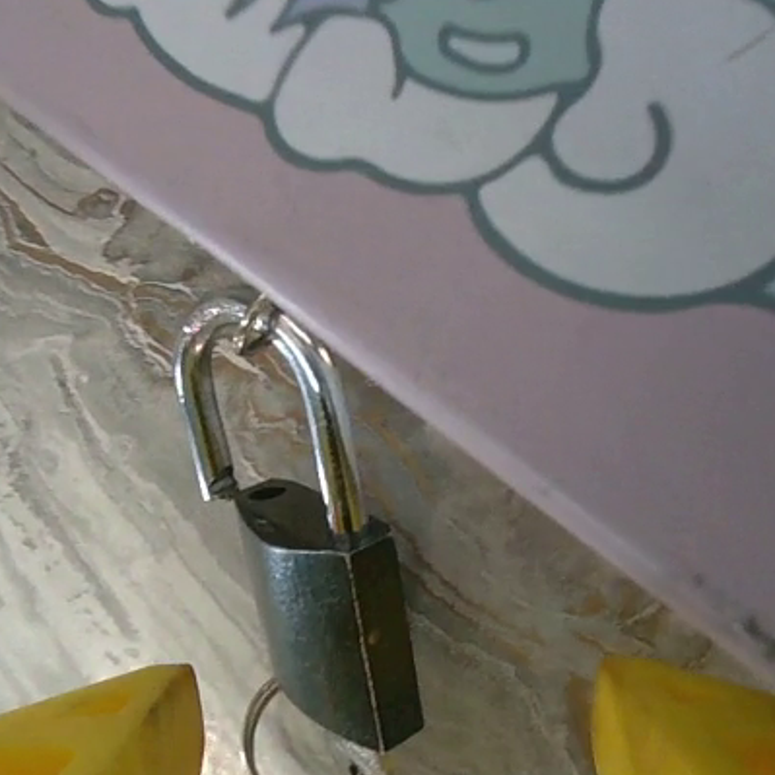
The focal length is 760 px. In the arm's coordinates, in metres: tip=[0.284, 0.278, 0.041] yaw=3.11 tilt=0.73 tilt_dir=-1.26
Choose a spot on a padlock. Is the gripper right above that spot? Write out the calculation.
Padlock: at (329, 624)
Going straight down, the gripper lands at: (417, 687)
Error right in the picture ≈ -0.010 m
Error up in the picture ≈ 0.009 m
Picture right, in the arm's axes = (cos(yaw), sin(yaw)) = (cos(3.11), sin(3.11)) = (-1.000, 0.032)
Picture up, in the arm's axes = (-sin(yaw), cos(yaw)) = (-0.032, -1.000)
Move = error right × picture right + error up × picture up = -0.010 × (-1.000, 0.032) + 0.009 × (-0.032, -1.000) = (0.010, -0.009) m
Target = tip + move = (0.284, 0.278) + (0.010, -0.009) = (0.294, 0.269) m
Length of the move = √(0.010² + (-0.009)²) = 0.013 m
Lined up (within 0.02 m)? 0.013 < 0.02, so yes
